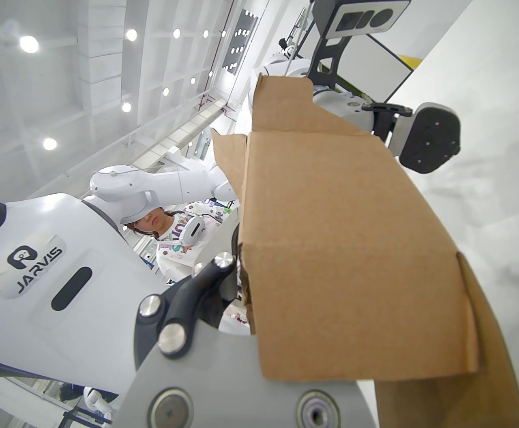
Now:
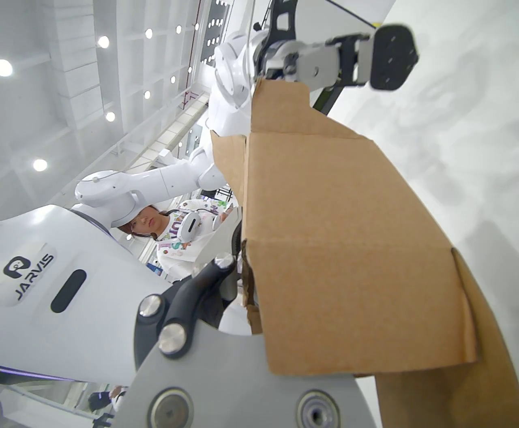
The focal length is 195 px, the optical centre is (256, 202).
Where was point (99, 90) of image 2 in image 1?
[120, 80]
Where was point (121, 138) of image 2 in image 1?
[134, 130]
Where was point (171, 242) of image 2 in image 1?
[172, 244]
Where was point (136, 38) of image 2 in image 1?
[163, 36]
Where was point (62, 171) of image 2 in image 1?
[70, 153]
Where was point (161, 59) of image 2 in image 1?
[184, 60]
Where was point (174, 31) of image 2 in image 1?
[201, 35]
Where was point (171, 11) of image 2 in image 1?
[201, 15]
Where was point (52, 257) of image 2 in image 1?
[60, 250]
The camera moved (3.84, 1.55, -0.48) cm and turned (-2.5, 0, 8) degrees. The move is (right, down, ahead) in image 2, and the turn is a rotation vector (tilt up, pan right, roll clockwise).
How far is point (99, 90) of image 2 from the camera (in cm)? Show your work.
Same point in image 1: (120, 80)
Lens distortion: too large to triangulate
Depth ≈ 412.3 cm
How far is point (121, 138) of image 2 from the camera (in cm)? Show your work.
Same point in image 1: (134, 130)
Lens distortion: small
Without the rotation = (134, 130) rotated by (2.5, 0, -8) degrees = (123, 138)
Shift in x = 123 − 121 = 2 px, too small to triangulate
Depth ≈ 478.8 cm
